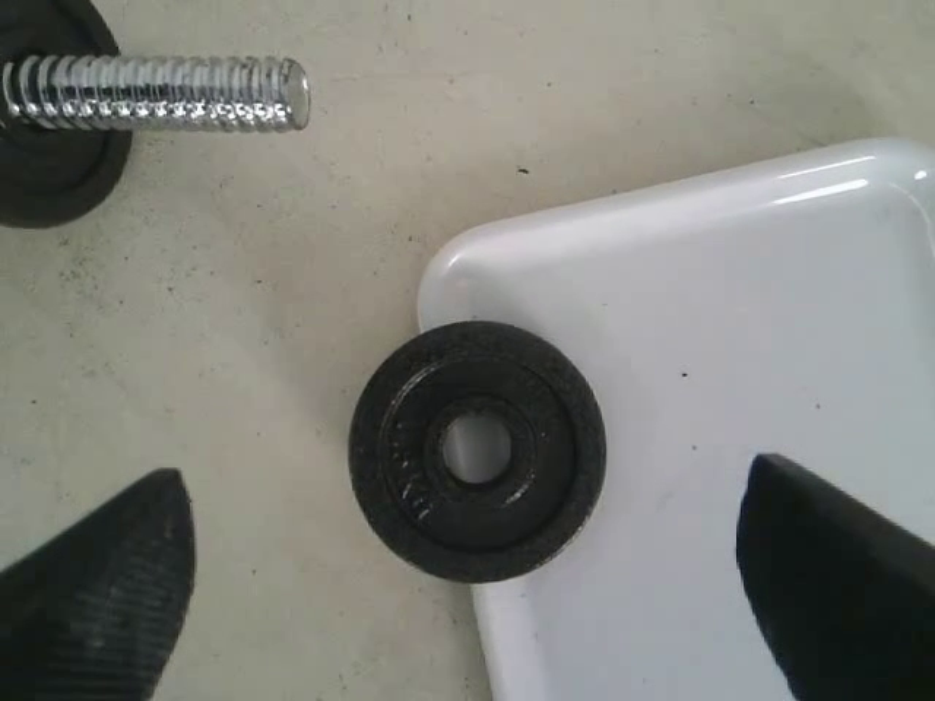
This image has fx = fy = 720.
* **lateral move to align with the white tray at (741,313):** 10.3 cm right
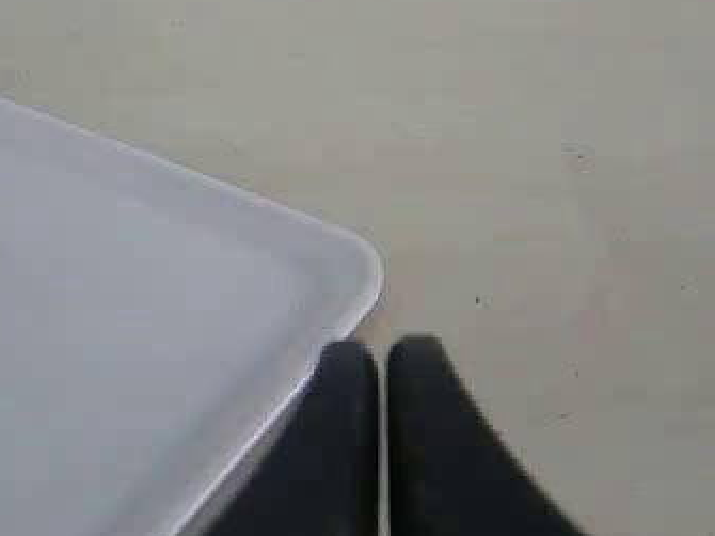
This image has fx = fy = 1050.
* **lateral move to align with the white tray at (126,317):** 9.3 cm left
